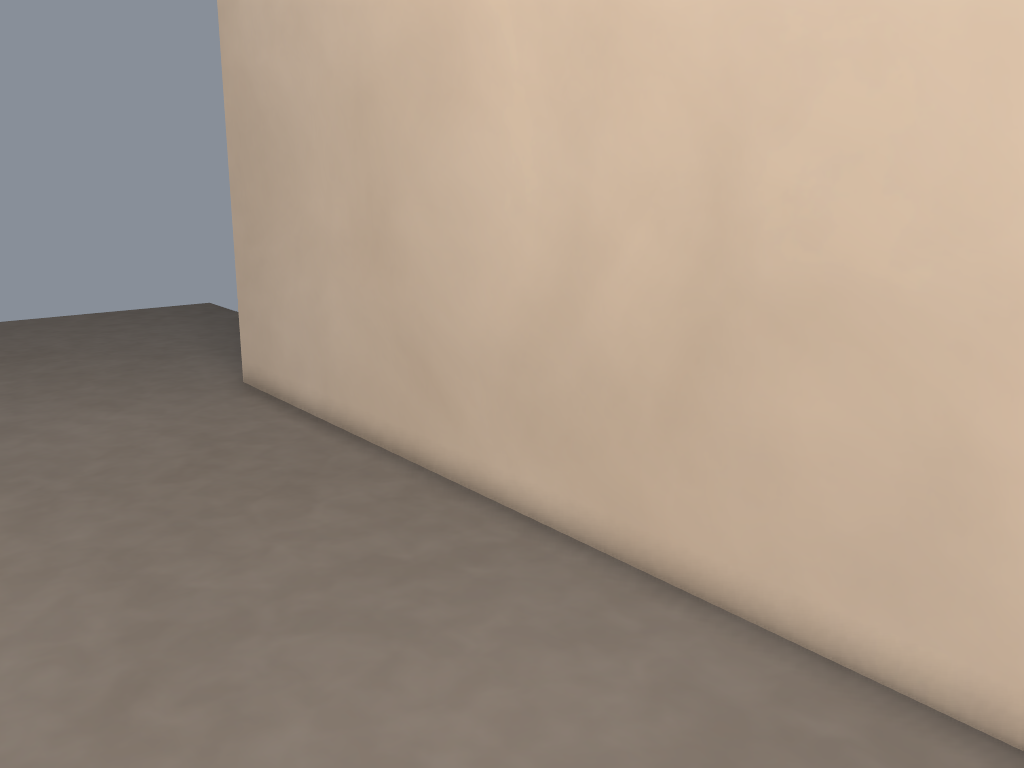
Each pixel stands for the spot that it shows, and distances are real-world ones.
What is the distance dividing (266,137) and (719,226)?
0.881 metres

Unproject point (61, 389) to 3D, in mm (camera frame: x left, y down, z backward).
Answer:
(788, 10, -1513)

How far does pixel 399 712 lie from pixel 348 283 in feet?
2.364

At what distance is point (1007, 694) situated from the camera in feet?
1.954

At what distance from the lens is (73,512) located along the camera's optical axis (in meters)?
0.982

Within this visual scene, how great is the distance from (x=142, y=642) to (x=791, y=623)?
54.1 cm

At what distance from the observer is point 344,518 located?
972 mm

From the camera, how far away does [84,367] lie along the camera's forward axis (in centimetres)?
167.7

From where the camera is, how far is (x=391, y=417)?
1.185 m

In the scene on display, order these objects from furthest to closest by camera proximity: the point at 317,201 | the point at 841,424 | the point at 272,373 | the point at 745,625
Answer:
the point at 272,373
the point at 317,201
the point at 745,625
the point at 841,424

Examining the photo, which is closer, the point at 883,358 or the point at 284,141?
the point at 883,358

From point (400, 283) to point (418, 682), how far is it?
0.581m

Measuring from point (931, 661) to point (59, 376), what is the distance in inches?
59.76

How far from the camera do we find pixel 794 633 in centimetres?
72.4

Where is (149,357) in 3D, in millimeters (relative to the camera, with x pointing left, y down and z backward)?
(741, -54, -1768)

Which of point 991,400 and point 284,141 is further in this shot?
point 284,141

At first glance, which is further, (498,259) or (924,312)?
(498,259)

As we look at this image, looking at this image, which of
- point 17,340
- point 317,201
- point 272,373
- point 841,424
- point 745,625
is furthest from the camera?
point 17,340

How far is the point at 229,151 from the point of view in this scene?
1471 millimetres

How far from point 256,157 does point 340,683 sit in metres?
0.982

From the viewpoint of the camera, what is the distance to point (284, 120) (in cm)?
129.8

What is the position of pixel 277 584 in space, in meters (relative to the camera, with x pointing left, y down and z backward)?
(0.222, 0.190, -0.818)

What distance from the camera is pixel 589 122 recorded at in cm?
81.8
